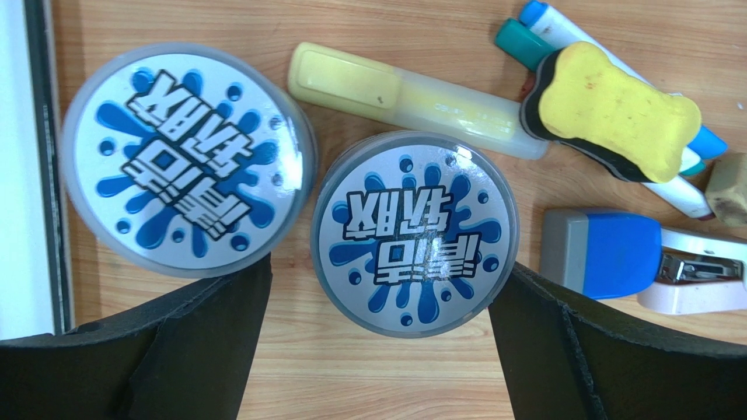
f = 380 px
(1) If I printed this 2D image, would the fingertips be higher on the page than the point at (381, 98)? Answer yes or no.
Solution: no
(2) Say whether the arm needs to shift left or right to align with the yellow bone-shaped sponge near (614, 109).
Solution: right
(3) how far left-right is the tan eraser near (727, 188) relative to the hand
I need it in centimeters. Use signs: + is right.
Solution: 16
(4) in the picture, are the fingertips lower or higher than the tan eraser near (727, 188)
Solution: lower
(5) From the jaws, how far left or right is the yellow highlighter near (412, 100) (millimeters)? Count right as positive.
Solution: 14
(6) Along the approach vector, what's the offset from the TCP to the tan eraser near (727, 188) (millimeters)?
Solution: 42
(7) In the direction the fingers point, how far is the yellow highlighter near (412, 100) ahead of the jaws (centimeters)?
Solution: 6
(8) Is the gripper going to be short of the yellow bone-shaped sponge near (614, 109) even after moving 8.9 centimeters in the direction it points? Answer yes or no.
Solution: no
